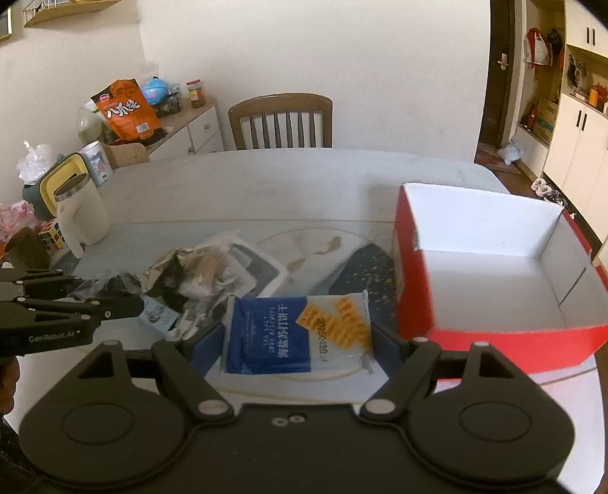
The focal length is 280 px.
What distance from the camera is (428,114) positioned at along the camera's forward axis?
3.388 feet

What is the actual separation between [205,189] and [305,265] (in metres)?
0.354

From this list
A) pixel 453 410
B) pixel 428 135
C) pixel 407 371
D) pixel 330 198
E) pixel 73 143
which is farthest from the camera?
pixel 428 135

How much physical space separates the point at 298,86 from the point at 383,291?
1145mm

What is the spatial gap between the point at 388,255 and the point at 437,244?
0.074m

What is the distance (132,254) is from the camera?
0.440m

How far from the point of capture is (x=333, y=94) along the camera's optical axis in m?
1.095

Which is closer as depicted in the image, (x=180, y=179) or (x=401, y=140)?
(x=180, y=179)

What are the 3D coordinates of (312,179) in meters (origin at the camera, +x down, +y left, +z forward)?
(-0.178, -0.032, 0.590)

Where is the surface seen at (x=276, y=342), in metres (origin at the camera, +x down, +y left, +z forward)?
(0.035, 0.009, 0.120)

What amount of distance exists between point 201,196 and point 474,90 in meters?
1.182

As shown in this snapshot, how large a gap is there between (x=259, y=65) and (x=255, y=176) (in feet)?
2.729

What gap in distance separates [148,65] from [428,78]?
135.7 centimetres

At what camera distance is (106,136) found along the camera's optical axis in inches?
30.92

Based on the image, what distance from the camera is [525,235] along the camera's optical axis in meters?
0.300

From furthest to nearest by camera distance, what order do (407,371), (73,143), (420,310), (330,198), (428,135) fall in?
1. (428,135)
2. (73,143)
3. (330,198)
4. (420,310)
5. (407,371)

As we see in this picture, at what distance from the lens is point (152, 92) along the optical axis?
41.36 inches

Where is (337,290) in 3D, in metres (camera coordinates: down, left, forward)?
(0.035, -0.049, 0.354)

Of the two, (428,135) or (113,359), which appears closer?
(113,359)

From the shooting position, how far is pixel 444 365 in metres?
0.079

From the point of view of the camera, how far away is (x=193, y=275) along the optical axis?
30.2 cm

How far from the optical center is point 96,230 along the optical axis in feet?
1.528

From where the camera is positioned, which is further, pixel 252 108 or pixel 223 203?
pixel 252 108
